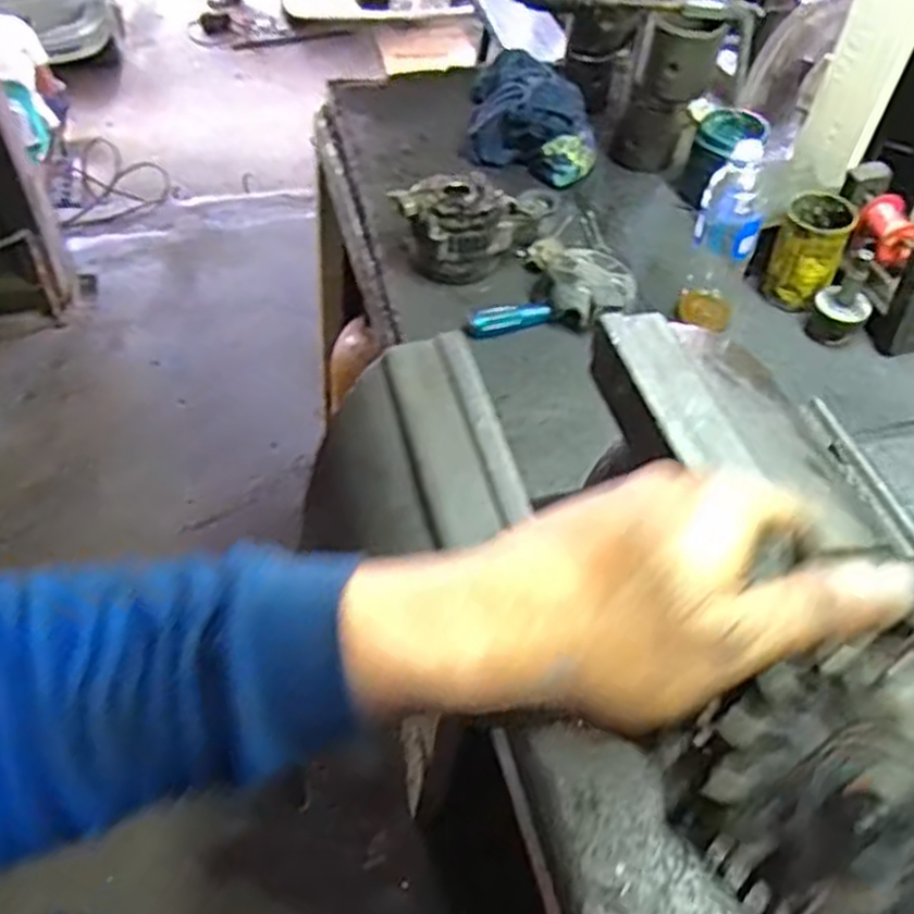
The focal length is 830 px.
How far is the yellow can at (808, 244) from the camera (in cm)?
96.0
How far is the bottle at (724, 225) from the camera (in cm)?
89.2
